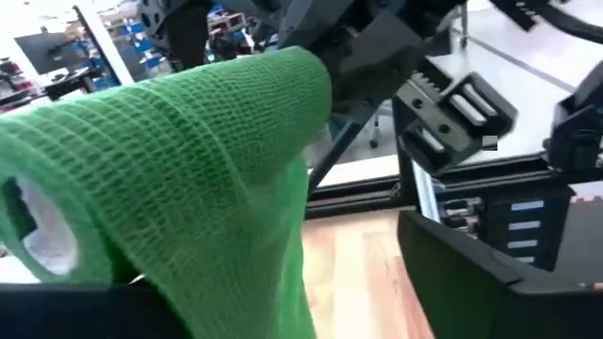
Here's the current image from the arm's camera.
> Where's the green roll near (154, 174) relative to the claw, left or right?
left
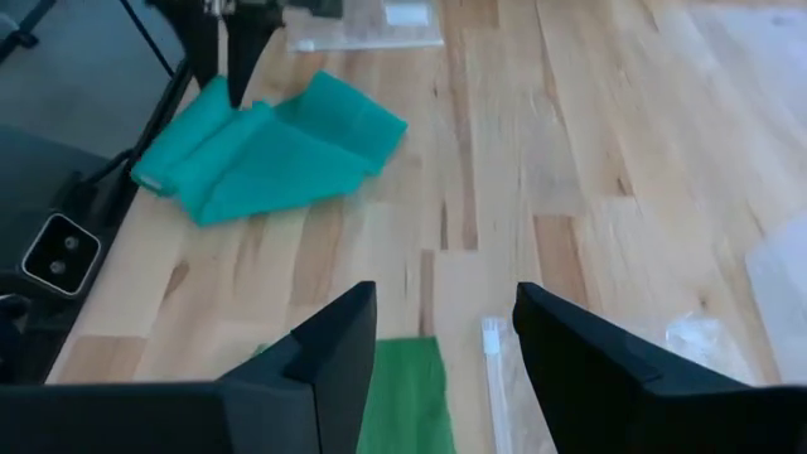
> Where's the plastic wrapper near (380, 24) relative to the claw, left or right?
left
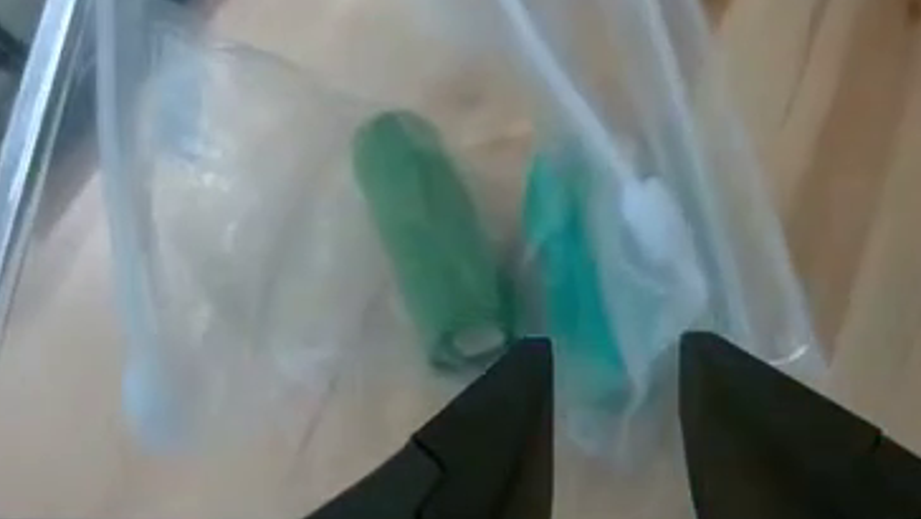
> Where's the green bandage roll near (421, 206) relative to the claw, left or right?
left
